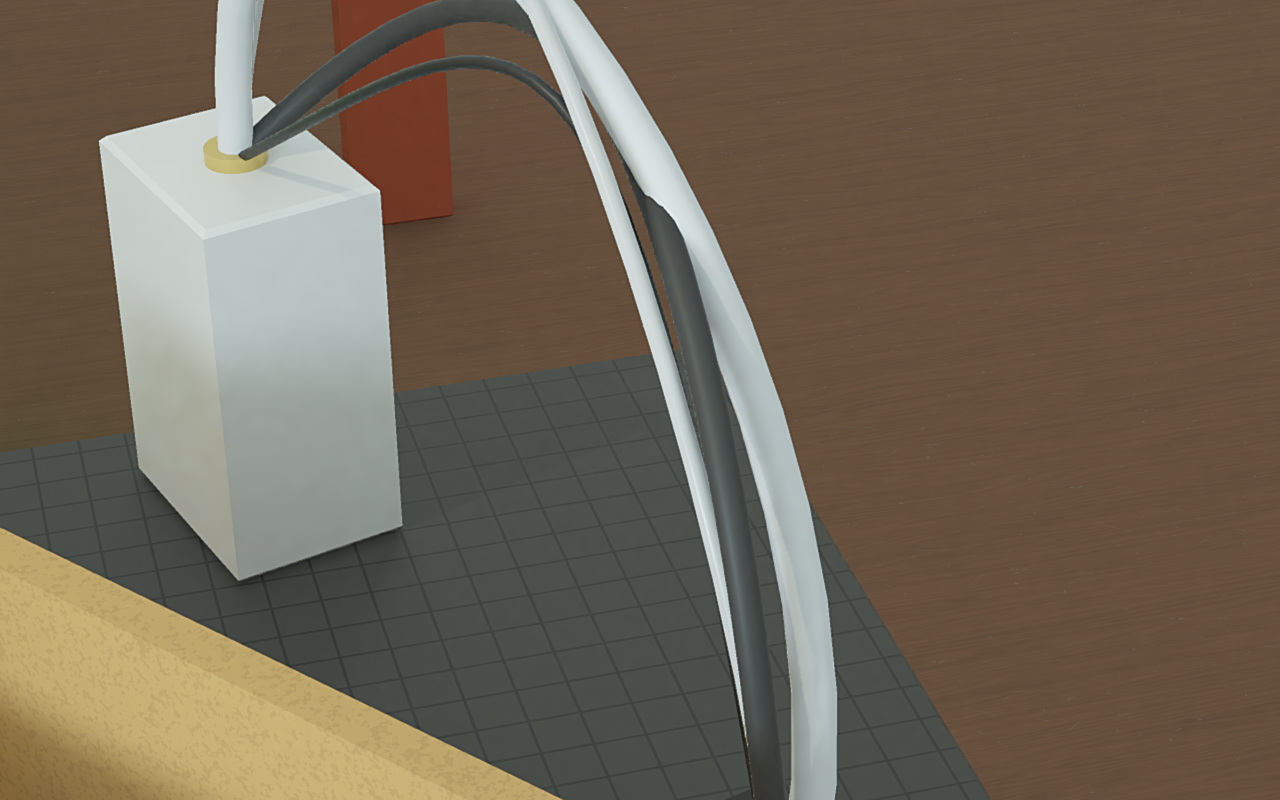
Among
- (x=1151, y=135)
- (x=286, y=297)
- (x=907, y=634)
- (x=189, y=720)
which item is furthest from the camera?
(x=1151, y=135)

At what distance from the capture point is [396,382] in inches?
104.85

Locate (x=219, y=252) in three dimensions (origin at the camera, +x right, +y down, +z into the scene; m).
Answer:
(-0.130, -0.045, 0.883)

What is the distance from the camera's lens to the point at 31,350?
272.4 cm

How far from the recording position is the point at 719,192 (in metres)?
2.990

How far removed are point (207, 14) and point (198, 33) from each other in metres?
0.056

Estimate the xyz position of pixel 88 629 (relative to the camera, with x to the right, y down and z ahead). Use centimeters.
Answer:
(-14.0, 5.8, 72.6)

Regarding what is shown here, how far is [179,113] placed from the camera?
3.174m

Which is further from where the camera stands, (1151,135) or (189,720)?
(1151,135)

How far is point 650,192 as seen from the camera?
0.716 meters

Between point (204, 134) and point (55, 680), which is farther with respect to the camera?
point (204, 134)

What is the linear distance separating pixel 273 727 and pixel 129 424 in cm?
195.0

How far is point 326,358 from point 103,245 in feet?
6.687

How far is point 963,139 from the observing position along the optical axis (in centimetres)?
309.1

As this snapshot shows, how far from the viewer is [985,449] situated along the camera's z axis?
2.548 meters

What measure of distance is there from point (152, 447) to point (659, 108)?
2.220 m

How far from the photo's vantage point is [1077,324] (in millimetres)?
2740

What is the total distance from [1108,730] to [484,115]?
4.057 ft

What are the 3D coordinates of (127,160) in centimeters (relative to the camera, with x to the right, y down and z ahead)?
(-16.5, -7.7, 92.3)

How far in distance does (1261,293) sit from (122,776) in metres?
2.181

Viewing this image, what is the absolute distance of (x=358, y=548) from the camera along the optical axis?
961mm

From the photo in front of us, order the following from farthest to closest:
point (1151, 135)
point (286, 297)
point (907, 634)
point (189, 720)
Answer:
point (1151, 135)
point (907, 634)
point (286, 297)
point (189, 720)

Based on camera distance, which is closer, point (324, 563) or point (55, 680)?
point (55, 680)
